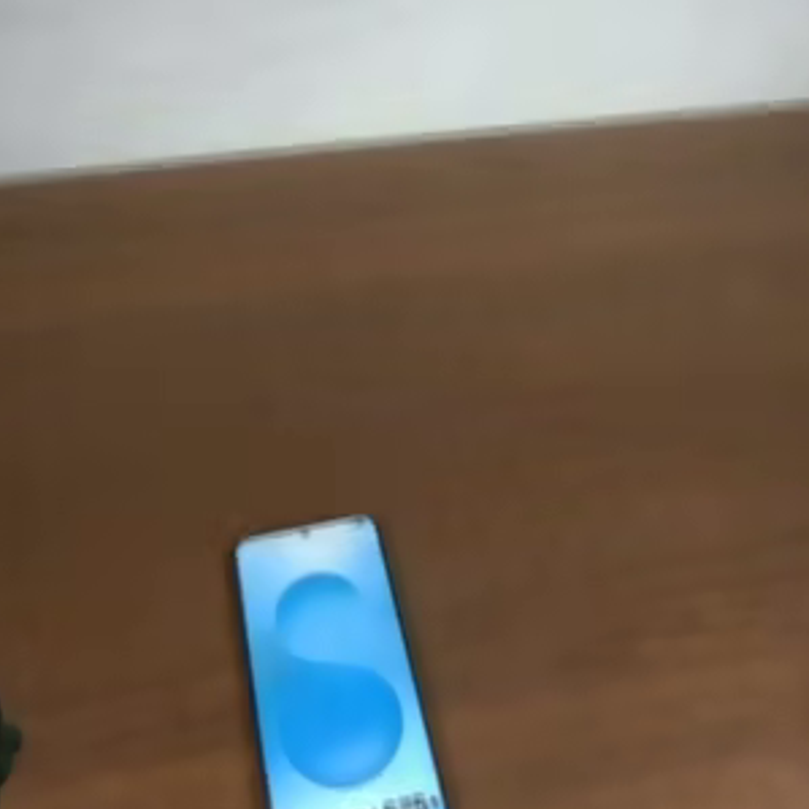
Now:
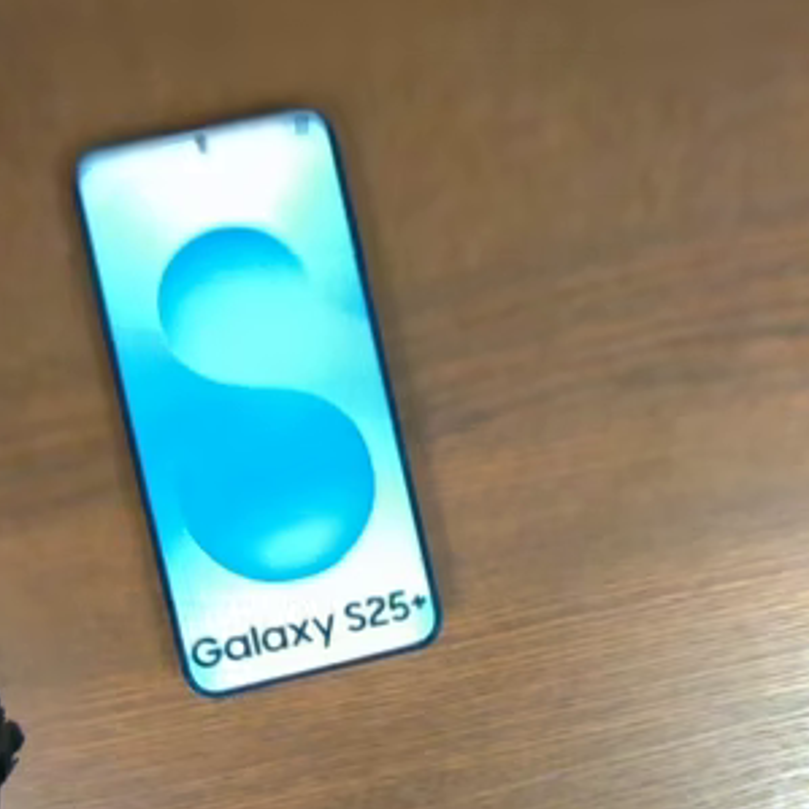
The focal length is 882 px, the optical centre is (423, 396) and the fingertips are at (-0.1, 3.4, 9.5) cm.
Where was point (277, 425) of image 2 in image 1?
[343, 687]
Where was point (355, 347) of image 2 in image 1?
[391, 642]
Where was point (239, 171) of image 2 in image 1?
[326, 546]
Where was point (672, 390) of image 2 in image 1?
[594, 671]
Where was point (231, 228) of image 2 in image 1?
[319, 574]
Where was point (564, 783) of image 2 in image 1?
out of view
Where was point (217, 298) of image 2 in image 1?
[310, 613]
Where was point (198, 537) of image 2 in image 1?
[290, 756]
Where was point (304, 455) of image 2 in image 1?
[359, 705]
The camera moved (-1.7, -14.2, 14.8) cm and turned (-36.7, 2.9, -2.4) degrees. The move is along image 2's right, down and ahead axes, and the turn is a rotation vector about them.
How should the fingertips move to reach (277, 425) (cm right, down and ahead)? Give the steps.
Match in image 1: (343, 687)
Lens distortion: small
Without the rotation = (343, 687) rotated by (36.7, -2.9, 2.4) degrees = (296, 97)
Disparity in y = 97 − 425 = -328 px
Pixels from centre = 97 − 396 = -299 px
Depth = (focal length × move down − pixels from centre × move ahead) ÷ disparity = (882 × (-14.2) − (-299) × 14.8) ÷ (-328) = (-12524.4 − (-4425.2)) ÷ (-328) = -8099.2 ÷ (-328) = 24.7 cm
Right of the camera = (x − centre x) × depth ÷ focal length = (277 − 423) × 24.7 ÷ 882 = -4.1 cm
Down from the camera = (y − centre y) × depth ÷ focal length = (425 − 396) × 24.7 ÷ 882 = 0.8 cm
From the fingertips = (right, down, depth) − fingertips = (-4.1, 0.8, 24.7) − (-0.1, 3.4, 9.5) = (-4.0, -2.6, 15.2) cm
Between the fingers? no
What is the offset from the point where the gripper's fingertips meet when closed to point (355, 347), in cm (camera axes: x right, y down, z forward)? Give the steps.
Match in image 1: (391, 642)
Lens distortion: small
Without the rotation = (391, 642) rotated by (36.7, -2.9, 2.4) degrees = (345, 53)
Disparity in y = 53 − 347 = -294 px
Pixels from centre = 53 − 396 = -343 px
Depth = (focal length × move down − pixels from centre × move ahead) ÷ disparity = (882 × (-14.2) − (-343) × 14.8) ÷ (-294) = (-12524.4 − (-5076.4)) ÷ (-294) = -7448 ÷ (-294) = 25.3 cm
Right of the camera = (x − centre x) × depth ÷ focal length = (355 − 423) × 25.3 ÷ 882 = -2.0 cm
Down from the camera = (y − centre y) × depth ÷ focal length = (347 − 396) × 25.3 ÷ 882 = -1.4 cm
From the fingertips = (right, down, depth) − fingertips = (-2.0, -1.4, 25.3) − (-0.1, 3.4, 9.5) = (-1.9, -4.8, 15.8) cm
Between the fingers? no
